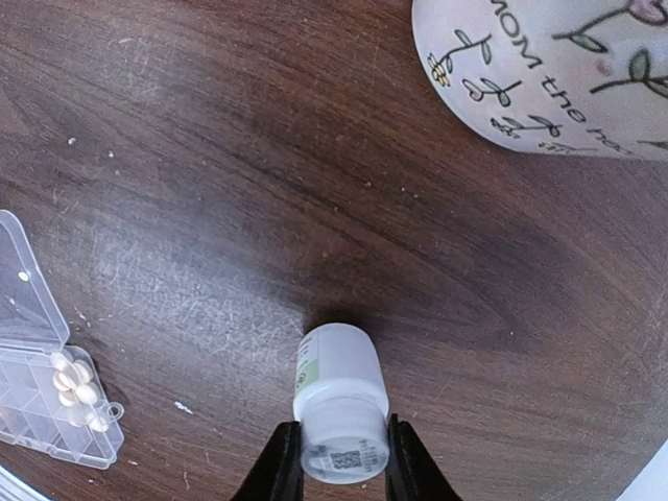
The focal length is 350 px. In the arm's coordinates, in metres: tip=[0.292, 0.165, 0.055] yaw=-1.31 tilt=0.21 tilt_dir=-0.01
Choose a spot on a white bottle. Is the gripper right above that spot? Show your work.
White bottle: at (341, 406)
Where the gripper would land: (344, 437)
Error right in the image ≈ -0.001 m
Error up in the image ≈ 0.013 m
Image right, in the arm's axes = (cos(yaw), sin(yaw)) = (cos(-1.31), sin(-1.31)) = (0.258, -0.966)
Image up, in the arm's axes = (-sin(yaw), cos(yaw)) = (0.966, 0.258)
Move = error right × image right + error up × image up = -0.001 × (0.258, -0.966) + 0.013 × (0.966, 0.258) = (0.012, 0.004) m
Goal = tip + move = (0.292, 0.165) + (0.012, 0.004) = (0.304, 0.169) m
Length of the move = √(0.012² + 0.004²) = 0.013 m
Lined up (within 0.02 m)? 0.013 < 0.02, so yes
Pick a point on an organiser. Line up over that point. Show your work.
Organiser: at (79, 432)
Where the gripper would land: (344, 437)
Error right in the image ≈ -0.135 m
Error up in the image ≈ -0.045 m
Image right, in the arm's axes = (cos(yaw), sin(yaw)) = (cos(-1.31), sin(-1.31)) = (0.258, -0.966)
Image up, in the arm's axes = (-sin(yaw), cos(yaw)) = (0.966, 0.258)
Move = error right × image right + error up × image up = -0.135 × (0.258, -0.966) + (-0.045) × (0.966, 0.258) = (-0.078, 0.119) m
Goal = tip + move = (0.292, 0.165) + (-0.078, 0.119) = (0.214, 0.284) m
Length of the move = √((-0.078)² + 0.119²) = 0.142 m
Lined up already (within 0.02 m)? 0.142 ≥ 0.02, so no
